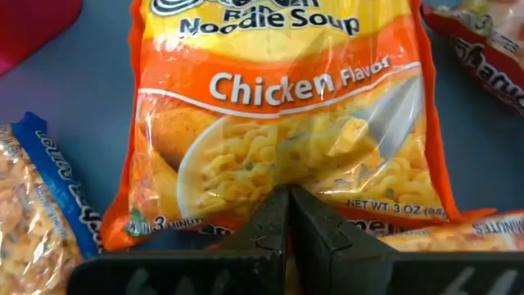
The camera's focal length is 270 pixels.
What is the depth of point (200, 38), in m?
0.097
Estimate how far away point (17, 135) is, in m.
0.125
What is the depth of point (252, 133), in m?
0.096
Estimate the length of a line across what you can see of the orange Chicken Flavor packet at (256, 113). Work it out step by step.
Real span: about 11.9 cm
Edge pixels: (132, 124), (432, 99)
Apparent span = sqrt((432 - 132)^2 + (124 - 99)^2) = 301 px
